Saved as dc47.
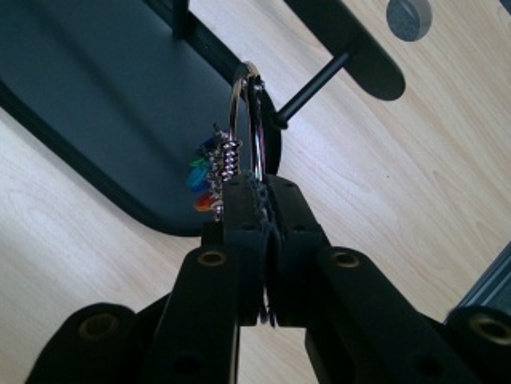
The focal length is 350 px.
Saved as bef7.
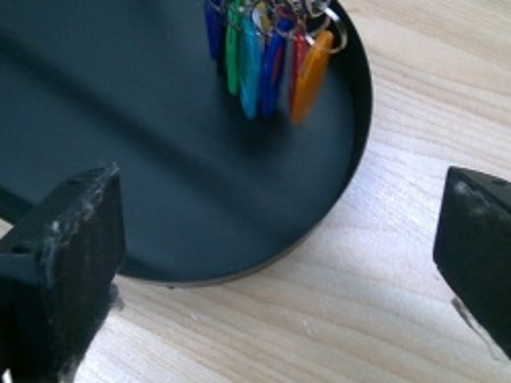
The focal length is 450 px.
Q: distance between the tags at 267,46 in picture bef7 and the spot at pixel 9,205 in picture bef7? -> Taking depth into account, the tags at 267,46 in picture bef7 and the spot at pixel 9,205 in picture bef7 are 131 mm apart.
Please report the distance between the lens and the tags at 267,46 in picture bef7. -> From where the picture was taken, the tags at 267,46 in picture bef7 is about 166 mm away.
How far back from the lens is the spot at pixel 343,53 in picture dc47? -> As far as I can tell, the spot at pixel 343,53 in picture dc47 is 135 mm from the camera.
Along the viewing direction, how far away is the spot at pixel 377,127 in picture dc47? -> From where the picture was taken, the spot at pixel 377,127 in picture dc47 is about 351 mm away.
